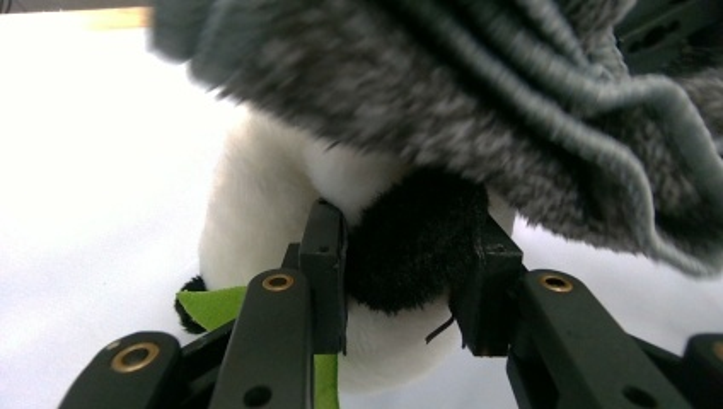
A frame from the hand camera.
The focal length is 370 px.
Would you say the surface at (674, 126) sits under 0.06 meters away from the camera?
No.
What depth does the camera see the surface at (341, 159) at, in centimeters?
9.1 centimeters.
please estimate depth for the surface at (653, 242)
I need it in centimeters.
8.5 centimeters.
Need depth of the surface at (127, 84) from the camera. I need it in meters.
0.255 meters.
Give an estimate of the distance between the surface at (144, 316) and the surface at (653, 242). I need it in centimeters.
19.0 centimeters.
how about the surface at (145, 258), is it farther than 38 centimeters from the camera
No.
